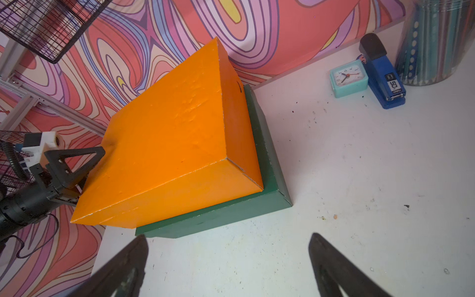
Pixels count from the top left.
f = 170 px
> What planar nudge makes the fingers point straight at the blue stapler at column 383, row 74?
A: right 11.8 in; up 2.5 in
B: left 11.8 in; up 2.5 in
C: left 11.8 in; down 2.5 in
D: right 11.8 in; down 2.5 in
A
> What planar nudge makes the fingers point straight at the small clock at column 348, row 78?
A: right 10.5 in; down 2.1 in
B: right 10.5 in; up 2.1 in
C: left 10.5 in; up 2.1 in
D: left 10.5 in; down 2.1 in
B
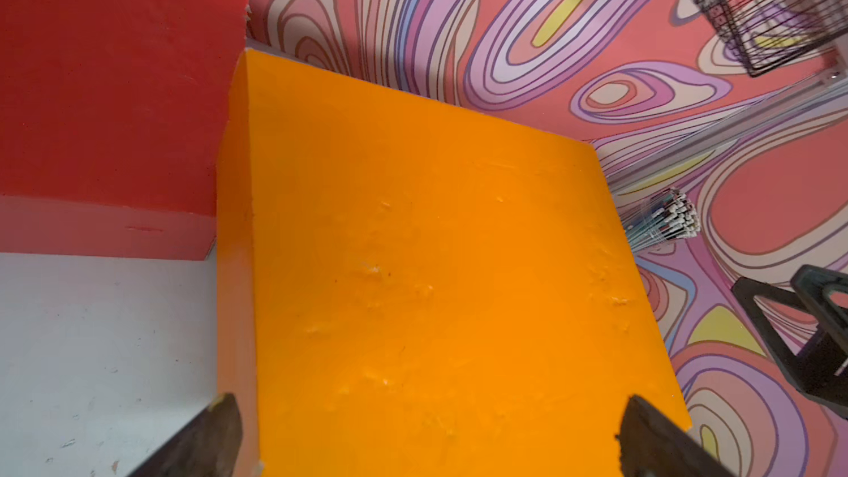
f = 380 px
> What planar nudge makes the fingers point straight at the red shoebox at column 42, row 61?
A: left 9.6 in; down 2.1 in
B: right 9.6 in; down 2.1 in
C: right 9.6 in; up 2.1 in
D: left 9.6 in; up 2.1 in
D
